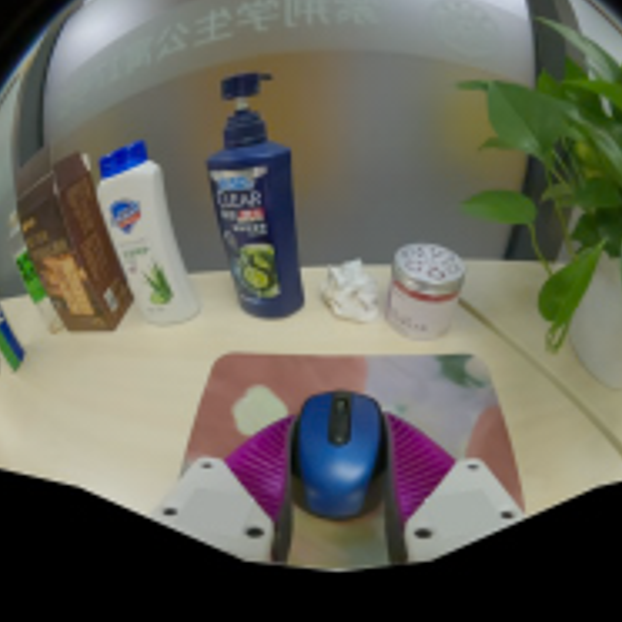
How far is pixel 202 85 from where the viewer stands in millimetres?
296

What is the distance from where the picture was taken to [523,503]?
0.13 metres

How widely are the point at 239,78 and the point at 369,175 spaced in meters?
0.27

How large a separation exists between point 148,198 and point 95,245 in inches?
5.01

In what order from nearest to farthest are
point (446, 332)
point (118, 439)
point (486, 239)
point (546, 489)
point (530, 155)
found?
point (546, 489) → point (118, 439) → point (446, 332) → point (530, 155) → point (486, 239)

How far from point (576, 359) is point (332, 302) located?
0.29 m

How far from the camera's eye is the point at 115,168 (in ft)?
0.65

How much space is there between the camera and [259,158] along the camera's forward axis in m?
0.20

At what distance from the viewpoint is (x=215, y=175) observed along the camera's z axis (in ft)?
0.71

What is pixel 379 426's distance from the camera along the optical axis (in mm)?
133

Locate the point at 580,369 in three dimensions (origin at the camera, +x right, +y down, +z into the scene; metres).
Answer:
(0.289, 0.067, 0.209)

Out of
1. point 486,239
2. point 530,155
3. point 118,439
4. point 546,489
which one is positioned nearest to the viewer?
point 546,489

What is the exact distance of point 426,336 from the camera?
265mm

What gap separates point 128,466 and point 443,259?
0.34m

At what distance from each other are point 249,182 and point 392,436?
0.660 feet

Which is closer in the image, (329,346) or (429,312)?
(429,312)

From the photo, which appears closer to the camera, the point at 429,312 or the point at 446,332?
the point at 429,312

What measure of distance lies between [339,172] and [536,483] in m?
0.44

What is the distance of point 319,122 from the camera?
0.34m

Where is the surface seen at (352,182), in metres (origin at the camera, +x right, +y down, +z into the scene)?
(0.058, -0.189, 0.397)

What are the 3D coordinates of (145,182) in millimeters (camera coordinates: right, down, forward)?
(-152, -113, 213)

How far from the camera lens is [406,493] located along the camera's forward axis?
0.08 meters

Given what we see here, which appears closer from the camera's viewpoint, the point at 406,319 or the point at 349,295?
the point at 406,319
